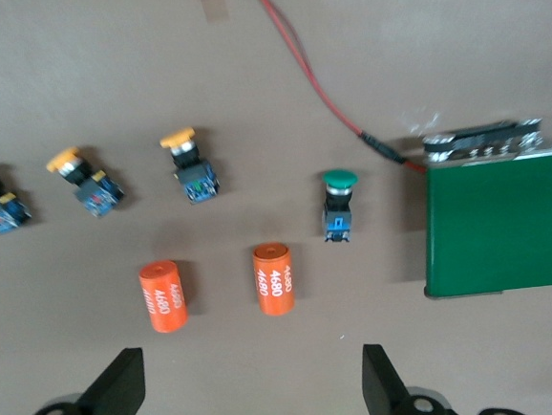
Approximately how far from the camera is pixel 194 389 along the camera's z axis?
1.841ft

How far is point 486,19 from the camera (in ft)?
1.207

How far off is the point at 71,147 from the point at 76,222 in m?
0.096

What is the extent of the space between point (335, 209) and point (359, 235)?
6.8 cm

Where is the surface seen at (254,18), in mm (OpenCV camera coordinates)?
(-22, -190, 375)

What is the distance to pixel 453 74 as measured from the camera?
387 millimetres

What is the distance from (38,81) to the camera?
0.405m

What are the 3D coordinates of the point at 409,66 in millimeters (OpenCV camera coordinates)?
(139, -147, 386)

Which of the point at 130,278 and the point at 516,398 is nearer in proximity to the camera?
the point at 130,278

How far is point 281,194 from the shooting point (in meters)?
0.445

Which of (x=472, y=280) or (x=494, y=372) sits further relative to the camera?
(x=494, y=372)

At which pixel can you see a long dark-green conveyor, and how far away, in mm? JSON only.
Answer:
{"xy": [505, 225], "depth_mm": 373}

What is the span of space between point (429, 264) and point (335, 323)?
0.555ft

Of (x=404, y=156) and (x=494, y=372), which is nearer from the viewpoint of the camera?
(x=404, y=156)

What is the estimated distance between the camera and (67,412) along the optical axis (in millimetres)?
104

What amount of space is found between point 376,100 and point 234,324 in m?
0.345

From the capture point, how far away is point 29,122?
422 mm

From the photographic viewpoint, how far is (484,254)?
386mm
